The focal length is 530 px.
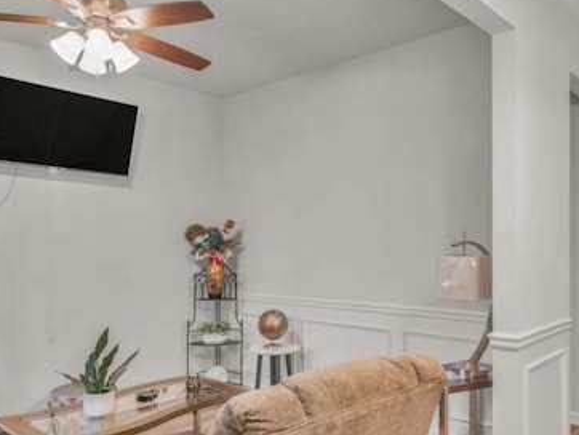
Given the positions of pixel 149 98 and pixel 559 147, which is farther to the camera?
pixel 149 98

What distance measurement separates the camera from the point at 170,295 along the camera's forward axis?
178 inches

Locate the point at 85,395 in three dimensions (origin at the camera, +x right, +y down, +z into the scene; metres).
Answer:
(-1.03, 0.90, 2.61)

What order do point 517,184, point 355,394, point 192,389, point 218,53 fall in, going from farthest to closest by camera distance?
point 218,53 > point 192,389 > point 517,184 > point 355,394

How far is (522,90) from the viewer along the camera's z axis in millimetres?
2636

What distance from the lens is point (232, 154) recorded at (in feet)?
16.2

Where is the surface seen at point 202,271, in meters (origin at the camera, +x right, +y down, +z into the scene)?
(-0.79, 0.49, 4.75)

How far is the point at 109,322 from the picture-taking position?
4.07m

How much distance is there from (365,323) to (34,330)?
92.8 inches

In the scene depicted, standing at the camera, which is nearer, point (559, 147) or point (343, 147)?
point (559, 147)

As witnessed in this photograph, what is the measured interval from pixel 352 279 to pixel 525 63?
1910 mm

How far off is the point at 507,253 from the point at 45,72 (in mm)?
3227

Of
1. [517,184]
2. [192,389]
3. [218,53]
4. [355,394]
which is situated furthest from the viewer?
[218,53]

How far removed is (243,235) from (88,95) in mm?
1725

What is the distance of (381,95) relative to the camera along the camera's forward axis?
3.87 metres

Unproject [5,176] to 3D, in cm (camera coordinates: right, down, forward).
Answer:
(-193, -27, 360)

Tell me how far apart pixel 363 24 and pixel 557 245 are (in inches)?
68.7

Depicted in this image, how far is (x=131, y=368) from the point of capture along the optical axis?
4235 mm

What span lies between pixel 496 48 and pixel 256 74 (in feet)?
7.06

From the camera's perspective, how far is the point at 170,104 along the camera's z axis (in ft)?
15.0

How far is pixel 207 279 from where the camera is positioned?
469 centimetres

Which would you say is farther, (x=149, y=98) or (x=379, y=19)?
(x=149, y=98)

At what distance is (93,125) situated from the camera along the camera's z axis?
3930 millimetres
